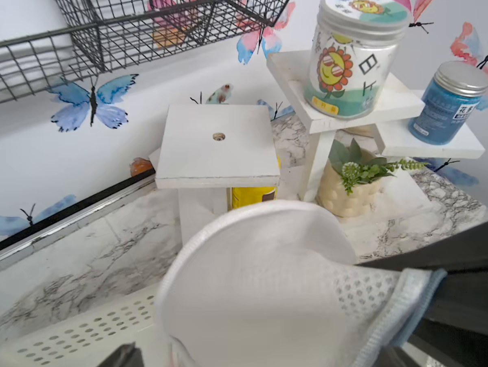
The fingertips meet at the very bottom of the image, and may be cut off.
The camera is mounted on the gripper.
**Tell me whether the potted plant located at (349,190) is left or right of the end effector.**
Measured against the claw, the potted plant located at (349,190) lies right.

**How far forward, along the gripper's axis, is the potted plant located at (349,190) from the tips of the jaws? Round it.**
Projected onto the approach axis, the distance from the fingertips to the potted plant located at (349,190) comes to 33 cm.

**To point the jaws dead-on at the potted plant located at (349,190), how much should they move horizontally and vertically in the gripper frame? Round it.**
The in-plane displacement from the gripper axis to the potted plant located at (349,190) amounts to 14 cm to the right and 9 cm down.

